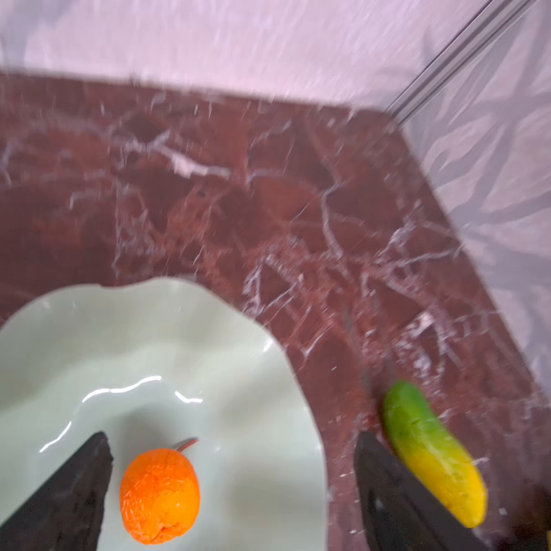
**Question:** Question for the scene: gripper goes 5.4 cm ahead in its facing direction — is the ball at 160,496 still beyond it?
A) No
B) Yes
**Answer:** A

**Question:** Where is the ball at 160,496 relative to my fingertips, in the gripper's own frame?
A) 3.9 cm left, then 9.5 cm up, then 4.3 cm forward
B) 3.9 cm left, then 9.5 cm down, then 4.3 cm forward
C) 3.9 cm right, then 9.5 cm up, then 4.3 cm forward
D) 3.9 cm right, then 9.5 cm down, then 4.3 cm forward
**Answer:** B

